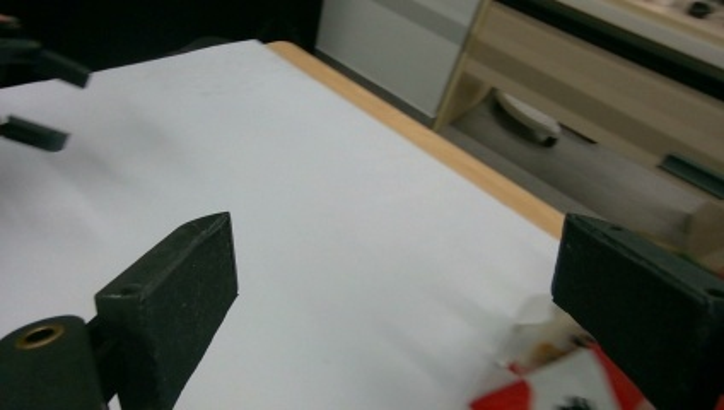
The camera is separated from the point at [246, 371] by 11.7 inches.
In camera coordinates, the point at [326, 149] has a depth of 20.4 inches.
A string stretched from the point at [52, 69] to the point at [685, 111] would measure 60.1 inches.
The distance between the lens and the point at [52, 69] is 14.2 inches.
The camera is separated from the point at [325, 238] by 16.1 inches.
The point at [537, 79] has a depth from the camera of 53.8 inches.
